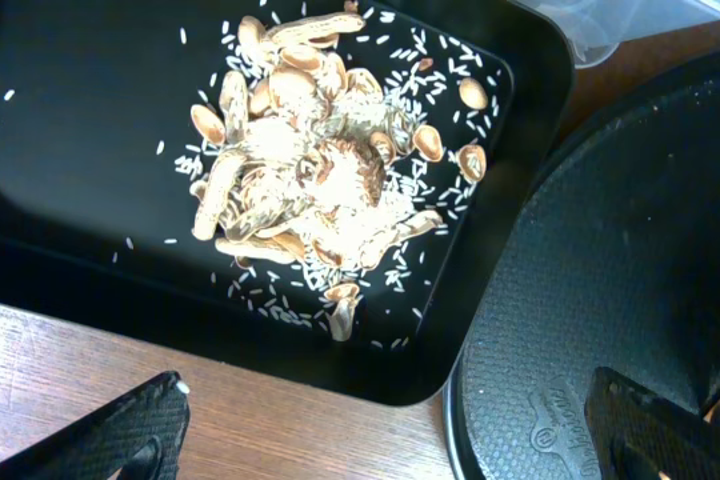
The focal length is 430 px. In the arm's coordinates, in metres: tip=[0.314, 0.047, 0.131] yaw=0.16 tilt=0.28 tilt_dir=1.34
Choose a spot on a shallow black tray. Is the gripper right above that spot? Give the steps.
Shallow black tray: pixel (84, 200)
Going straight down, the gripper lands at: (359, 256)
Offset right in the picture ≈ -0.132 m
Offset up in the picture ≈ 0.029 m
Picture right, in the arm's axes = (cos(yaw), sin(yaw)) = (cos(0.16), sin(0.16)) = (0.987, 0.159)
Picture up, in the arm's axes = (-sin(yaw), cos(yaw)) = (-0.159, 0.987)
Move = offset right · picture right + offset up · picture up = -0.132 · (0.987, 0.159) + 0.029 · (-0.159, 0.987) = (-0.135, 0.008) m
Target = tip + move = (0.314, 0.047) + (-0.135, 0.008) = (0.179, 0.055) m
Length of the move = √((-0.135)² + 0.008²) = 0.135 m
Lined up (within 0.02 m)? 0.135 ≥ 0.02, so no
